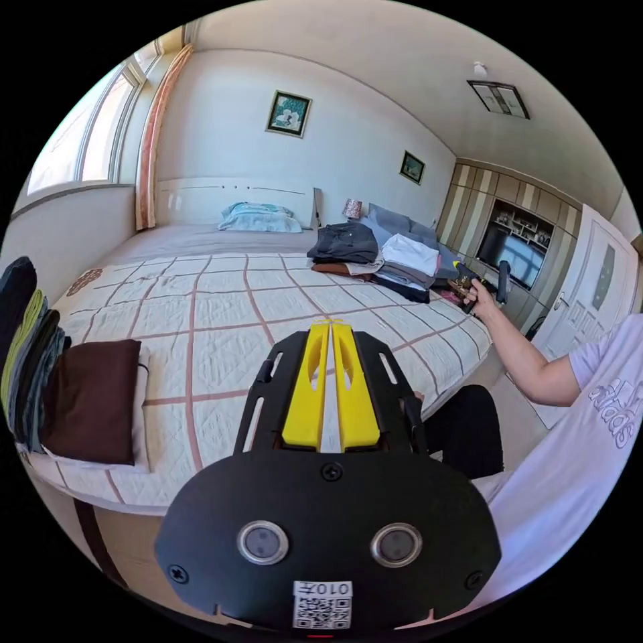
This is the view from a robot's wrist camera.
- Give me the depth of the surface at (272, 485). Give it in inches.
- 1.7 inches
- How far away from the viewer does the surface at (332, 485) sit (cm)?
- 4.3 centimeters
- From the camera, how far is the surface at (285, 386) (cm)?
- 7.9 centimeters
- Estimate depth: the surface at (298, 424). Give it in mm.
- 66 millimeters
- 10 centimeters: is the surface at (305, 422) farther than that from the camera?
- nope
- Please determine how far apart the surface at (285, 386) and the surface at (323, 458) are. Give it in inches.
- 1.4 inches
